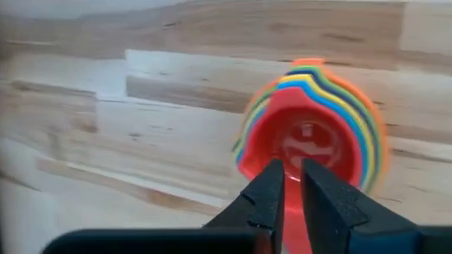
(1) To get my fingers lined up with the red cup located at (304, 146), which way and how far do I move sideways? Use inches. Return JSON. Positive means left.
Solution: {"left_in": -0.4}
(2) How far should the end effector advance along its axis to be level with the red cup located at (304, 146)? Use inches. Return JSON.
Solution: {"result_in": 1.7}
